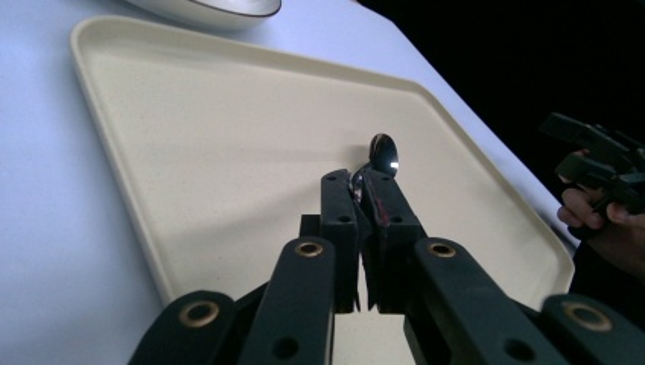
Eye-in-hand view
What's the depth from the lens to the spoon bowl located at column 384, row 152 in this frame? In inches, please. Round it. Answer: Around 9 in.
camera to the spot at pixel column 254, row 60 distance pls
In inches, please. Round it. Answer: The depth is 9 in.
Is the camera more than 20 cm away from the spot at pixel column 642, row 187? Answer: yes
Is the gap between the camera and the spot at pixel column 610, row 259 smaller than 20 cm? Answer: no
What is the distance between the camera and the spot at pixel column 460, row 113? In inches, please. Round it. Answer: Roughly 20 in.
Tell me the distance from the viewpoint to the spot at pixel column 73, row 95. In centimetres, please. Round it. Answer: It's about 14 cm away.
